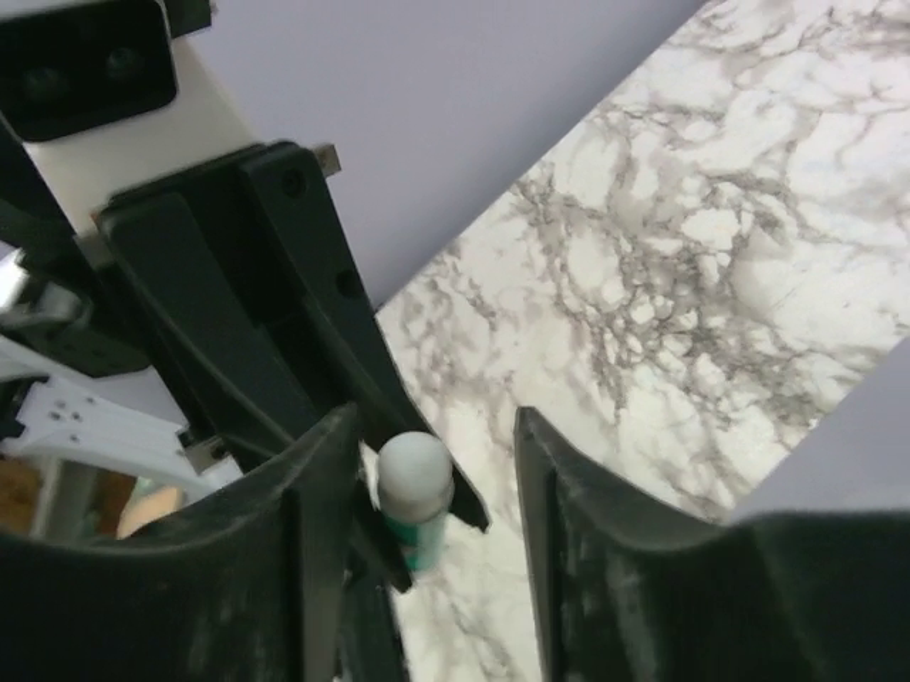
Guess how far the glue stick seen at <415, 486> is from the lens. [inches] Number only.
5.1

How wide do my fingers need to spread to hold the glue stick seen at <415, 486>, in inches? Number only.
0.7

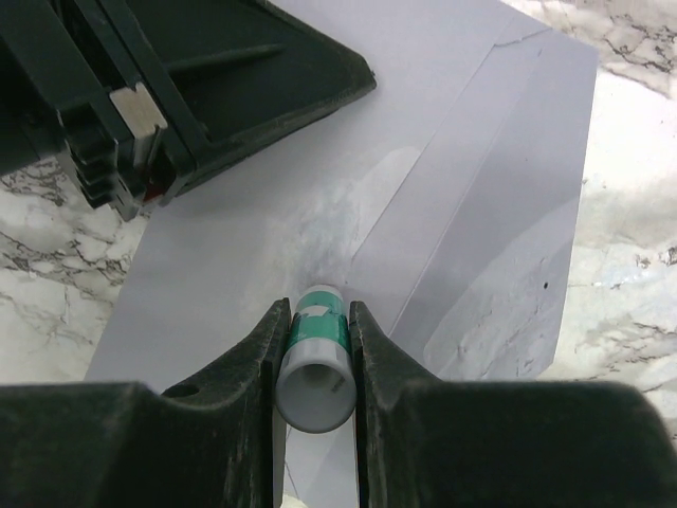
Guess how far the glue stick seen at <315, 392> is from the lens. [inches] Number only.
4.0

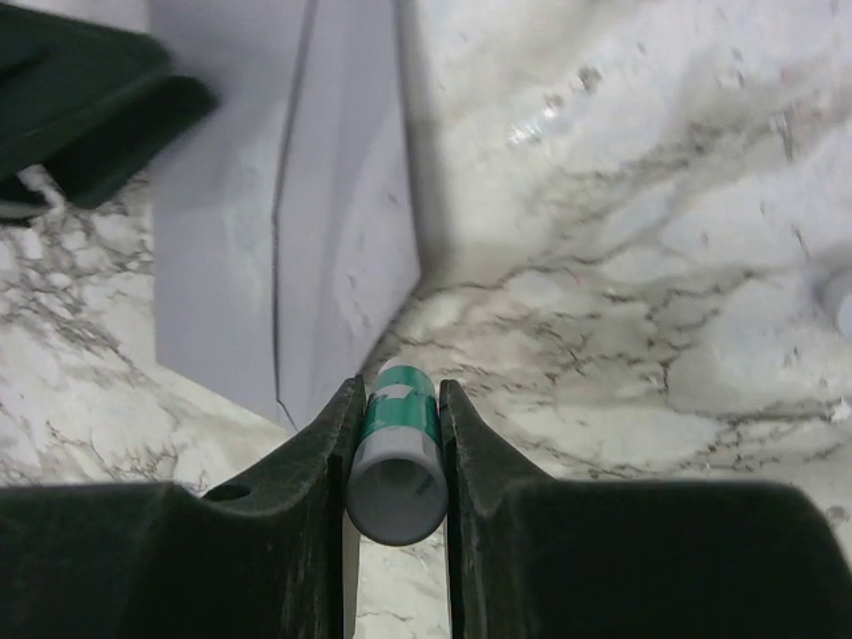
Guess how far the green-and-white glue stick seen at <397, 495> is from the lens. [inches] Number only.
4.1

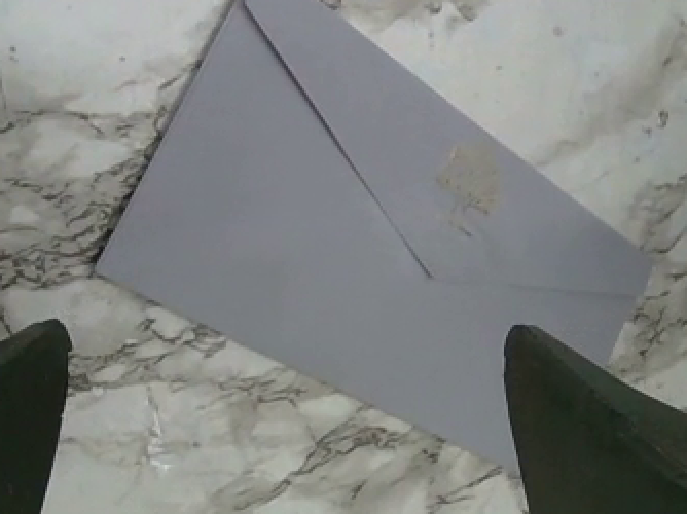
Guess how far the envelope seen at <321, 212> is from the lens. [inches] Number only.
10.8

